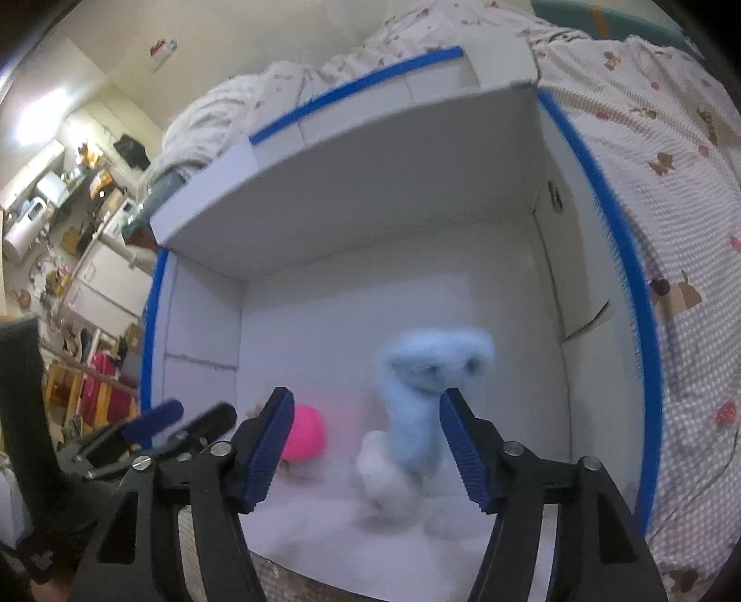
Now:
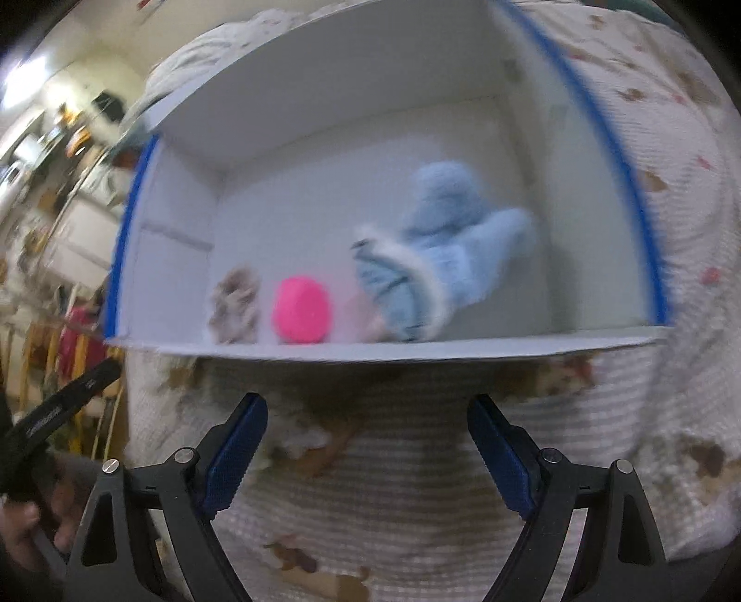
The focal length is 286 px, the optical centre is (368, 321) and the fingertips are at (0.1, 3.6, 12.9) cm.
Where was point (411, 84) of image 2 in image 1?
[441, 202]
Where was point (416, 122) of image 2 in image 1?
[444, 244]
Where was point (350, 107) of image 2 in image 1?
[374, 225]
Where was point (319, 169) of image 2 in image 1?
[343, 298]
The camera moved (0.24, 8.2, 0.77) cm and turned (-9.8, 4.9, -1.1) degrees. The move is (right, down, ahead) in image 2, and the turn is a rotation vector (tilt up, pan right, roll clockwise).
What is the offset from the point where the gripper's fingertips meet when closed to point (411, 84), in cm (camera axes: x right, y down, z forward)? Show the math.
In image 1: (441, 202)
Lens distortion: too large to triangulate
Estimated depth ≈ 18.0 cm
Right of the camera ≈ 3.7 cm
Down from the camera ≈ -20.3 cm
Offset = (right, down, depth) - fingertips = (3.7, -20.3, 18.0) - (0.1, 3.6, 12.9) = (3.6, -23.9, 5.1) cm
Between the fingers? no
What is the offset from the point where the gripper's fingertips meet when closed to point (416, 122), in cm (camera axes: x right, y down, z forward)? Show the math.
In image 1: (444, 244)
Lens distortion: too large to triangulate
Estimated depth ≈ 20.5 cm
Right of the camera ≈ 4.2 cm
Down from the camera ≈ -17.6 cm
Offset = (right, down, depth) - fingertips = (4.2, -17.6, 20.5) - (0.1, 3.6, 12.9) = (4.1, -21.2, 7.6) cm
Between the fingers? no
